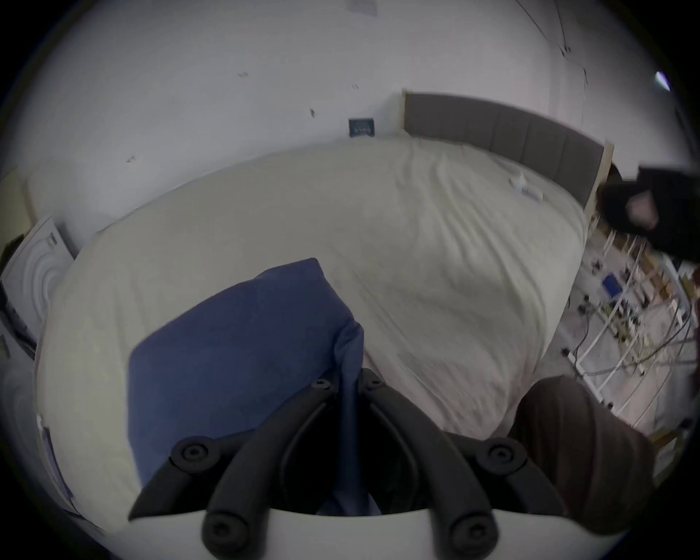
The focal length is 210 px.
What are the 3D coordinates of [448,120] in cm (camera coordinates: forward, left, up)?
(77.9, -50.9, 82.8)

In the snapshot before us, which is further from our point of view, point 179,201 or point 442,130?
point 442,130

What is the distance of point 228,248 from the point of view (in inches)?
10.98

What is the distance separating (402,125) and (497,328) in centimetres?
139.1

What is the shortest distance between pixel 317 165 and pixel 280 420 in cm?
61.8

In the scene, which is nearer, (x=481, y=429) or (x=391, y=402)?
(x=391, y=402)

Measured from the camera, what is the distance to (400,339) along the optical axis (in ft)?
0.59

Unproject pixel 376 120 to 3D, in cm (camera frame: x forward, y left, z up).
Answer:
(105.4, -16.6, 101.8)

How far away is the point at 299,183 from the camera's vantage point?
0.44 meters

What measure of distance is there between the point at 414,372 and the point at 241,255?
260 millimetres

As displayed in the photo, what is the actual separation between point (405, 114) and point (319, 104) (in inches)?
21.29

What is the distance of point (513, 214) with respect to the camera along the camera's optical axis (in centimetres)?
35.5

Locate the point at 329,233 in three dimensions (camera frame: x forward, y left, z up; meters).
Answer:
(0.295, 0.030, 0.069)

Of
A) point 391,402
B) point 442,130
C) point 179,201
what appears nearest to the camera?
point 391,402

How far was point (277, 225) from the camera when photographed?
0.32 metres

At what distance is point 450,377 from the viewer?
15.2 cm

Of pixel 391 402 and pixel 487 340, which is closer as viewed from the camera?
pixel 391 402

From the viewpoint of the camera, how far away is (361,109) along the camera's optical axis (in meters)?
0.97

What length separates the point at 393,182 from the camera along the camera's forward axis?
1.408 feet

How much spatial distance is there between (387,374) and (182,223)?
501mm

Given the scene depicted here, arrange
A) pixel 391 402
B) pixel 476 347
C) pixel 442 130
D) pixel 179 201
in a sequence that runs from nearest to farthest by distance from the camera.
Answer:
pixel 391 402, pixel 476 347, pixel 179 201, pixel 442 130

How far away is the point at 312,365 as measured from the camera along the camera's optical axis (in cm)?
12.5

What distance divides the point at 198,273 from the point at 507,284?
1.384 feet
